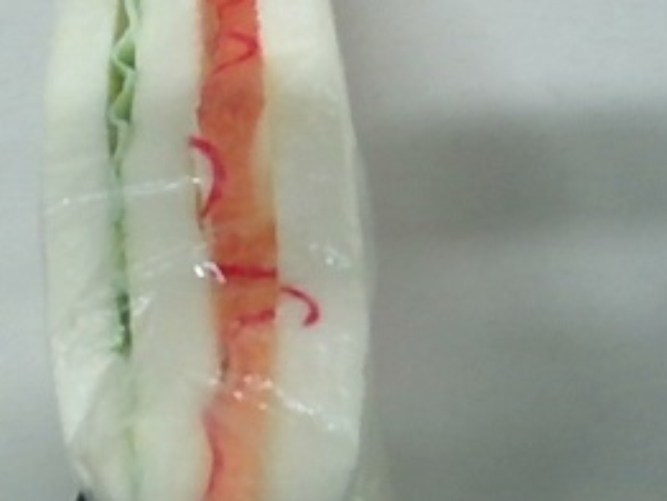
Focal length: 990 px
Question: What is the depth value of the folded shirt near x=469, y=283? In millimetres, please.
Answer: Not in frame

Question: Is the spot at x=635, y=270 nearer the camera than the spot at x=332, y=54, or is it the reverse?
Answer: spot at x=332, y=54

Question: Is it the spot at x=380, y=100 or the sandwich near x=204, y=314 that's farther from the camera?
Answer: spot at x=380, y=100

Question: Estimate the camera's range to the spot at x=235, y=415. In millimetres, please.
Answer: 130

